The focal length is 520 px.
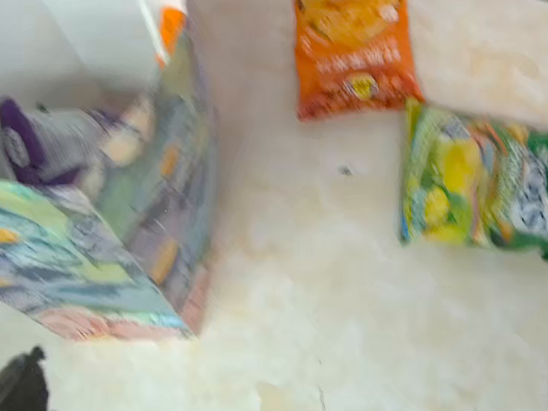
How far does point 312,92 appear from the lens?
0.521m

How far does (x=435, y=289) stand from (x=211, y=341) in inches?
7.59

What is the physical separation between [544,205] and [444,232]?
9.7 cm

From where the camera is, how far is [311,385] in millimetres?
446

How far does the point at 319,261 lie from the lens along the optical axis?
480 mm

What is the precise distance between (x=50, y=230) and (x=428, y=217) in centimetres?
30.9

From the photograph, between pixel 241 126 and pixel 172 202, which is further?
pixel 241 126

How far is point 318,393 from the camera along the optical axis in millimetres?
444

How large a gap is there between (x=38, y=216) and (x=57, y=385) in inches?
10.03

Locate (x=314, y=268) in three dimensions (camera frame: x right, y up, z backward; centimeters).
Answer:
(3.6, -4.7, -47.7)

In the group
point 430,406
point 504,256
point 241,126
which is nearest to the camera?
point 430,406

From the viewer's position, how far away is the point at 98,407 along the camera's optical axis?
453 millimetres

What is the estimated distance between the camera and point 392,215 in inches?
19.26

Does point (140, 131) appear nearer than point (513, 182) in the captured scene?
Yes

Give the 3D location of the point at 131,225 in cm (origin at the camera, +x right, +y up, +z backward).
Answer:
(-7.1, -0.7, -27.3)

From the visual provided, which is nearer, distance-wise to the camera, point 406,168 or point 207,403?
point 207,403

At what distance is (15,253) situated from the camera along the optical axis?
0.292 m

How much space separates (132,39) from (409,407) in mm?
354

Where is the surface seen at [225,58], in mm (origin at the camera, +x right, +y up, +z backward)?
(-54, 156, -566)

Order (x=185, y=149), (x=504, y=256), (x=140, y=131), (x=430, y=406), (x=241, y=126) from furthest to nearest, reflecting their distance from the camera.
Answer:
(x=241, y=126), (x=504, y=256), (x=430, y=406), (x=185, y=149), (x=140, y=131)

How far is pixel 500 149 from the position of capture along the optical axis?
1.511 ft

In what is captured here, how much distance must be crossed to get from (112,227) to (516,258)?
36.1 centimetres

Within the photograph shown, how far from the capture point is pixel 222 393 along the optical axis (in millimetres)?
449
